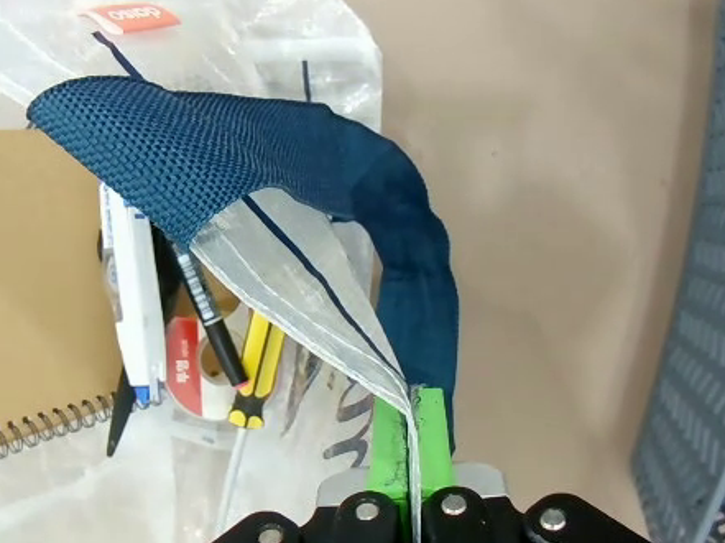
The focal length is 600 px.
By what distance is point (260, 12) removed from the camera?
234 millimetres

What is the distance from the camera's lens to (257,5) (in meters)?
0.234

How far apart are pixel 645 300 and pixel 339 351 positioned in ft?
0.506

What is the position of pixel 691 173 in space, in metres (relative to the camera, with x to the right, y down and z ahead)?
(0.134, -0.040, 0.217)

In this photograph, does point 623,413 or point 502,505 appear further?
point 623,413

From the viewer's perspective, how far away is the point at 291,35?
0.231 meters

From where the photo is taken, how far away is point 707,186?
0.203 m

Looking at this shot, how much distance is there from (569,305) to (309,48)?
145 millimetres

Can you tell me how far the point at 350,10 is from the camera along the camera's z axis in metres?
0.225

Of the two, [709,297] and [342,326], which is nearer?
[342,326]

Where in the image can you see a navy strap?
(273, 171)

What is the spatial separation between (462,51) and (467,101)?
21mm

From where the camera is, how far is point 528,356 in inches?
9.29

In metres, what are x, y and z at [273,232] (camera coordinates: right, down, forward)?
(-0.019, -0.008, 0.128)

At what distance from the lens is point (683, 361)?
0.655 feet

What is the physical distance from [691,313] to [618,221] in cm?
4.7

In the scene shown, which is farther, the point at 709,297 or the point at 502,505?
the point at 709,297

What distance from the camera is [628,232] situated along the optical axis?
224 millimetres
